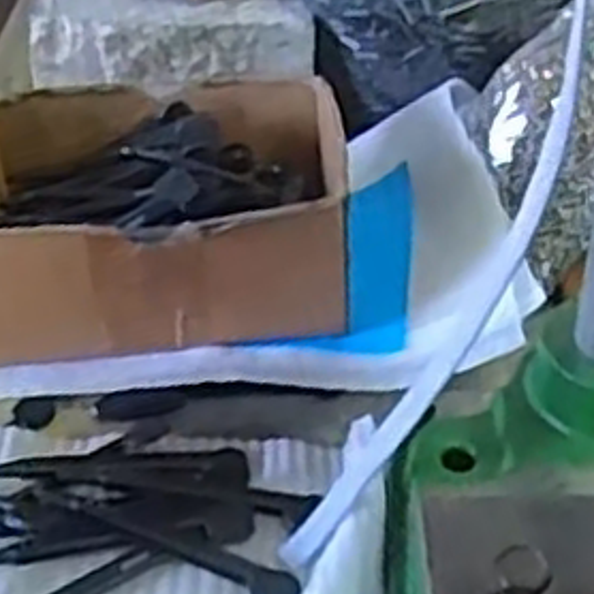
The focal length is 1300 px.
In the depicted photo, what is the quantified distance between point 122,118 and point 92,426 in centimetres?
15.1

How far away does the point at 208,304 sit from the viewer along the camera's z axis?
539 mm

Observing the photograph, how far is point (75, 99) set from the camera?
606 mm

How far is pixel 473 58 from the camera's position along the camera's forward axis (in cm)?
63.6

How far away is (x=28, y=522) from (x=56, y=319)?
9.6cm

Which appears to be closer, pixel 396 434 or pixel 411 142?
pixel 396 434

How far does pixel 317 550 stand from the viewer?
475mm

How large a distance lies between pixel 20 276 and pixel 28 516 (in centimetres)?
10.0

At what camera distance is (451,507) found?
43.2cm

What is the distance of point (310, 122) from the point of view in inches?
24.46

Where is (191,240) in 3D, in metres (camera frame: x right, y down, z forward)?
(-0.041, -0.022, 0.512)

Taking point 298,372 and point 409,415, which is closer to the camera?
point 409,415

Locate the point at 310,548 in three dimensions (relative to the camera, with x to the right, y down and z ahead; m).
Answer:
(0.005, 0.089, 0.477)

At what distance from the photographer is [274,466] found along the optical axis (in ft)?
1.691

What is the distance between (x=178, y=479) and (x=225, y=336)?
0.244 ft

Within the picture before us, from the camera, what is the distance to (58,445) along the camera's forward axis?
0.523 metres

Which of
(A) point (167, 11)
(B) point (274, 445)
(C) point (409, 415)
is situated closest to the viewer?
(C) point (409, 415)

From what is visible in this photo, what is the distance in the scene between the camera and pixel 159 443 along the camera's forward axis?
0.521 m

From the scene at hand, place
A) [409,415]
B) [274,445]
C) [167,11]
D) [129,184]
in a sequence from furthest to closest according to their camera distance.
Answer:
1. [167,11]
2. [129,184]
3. [274,445]
4. [409,415]

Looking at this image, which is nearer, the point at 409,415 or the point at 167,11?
the point at 409,415

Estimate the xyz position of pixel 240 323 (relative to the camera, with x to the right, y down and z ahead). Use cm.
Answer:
(-2.3, 1.1, 54.5)

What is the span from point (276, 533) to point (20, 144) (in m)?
0.229

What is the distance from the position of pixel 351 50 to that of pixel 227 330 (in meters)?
0.180
